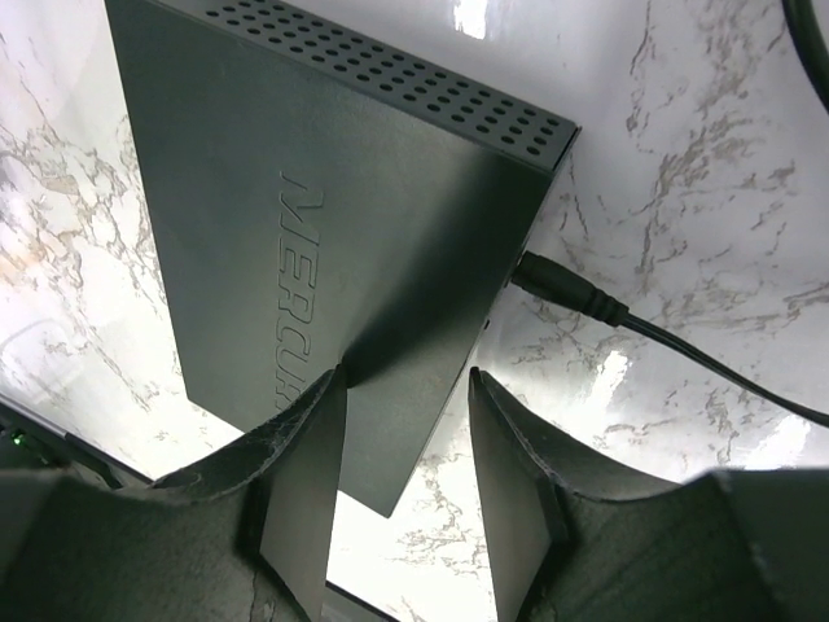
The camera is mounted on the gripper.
the black power lead at (542, 277) distance to camera	110 millimeters.
the black power lead at (542, 277) lateral position vs fingertips	Right: 30 millimeters.
